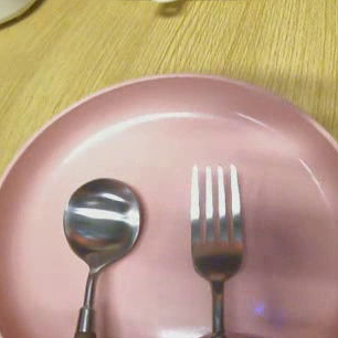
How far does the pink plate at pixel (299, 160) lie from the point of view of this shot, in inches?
7.2 in, roughly.
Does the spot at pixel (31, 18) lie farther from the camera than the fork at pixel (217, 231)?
Yep
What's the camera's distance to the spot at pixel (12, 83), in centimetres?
The depth is 27.7 cm.
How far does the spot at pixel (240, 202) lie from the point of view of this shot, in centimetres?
Around 18.0 cm.
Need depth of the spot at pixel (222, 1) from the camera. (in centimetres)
It's about 28.2 cm away.
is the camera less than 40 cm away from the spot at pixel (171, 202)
Yep
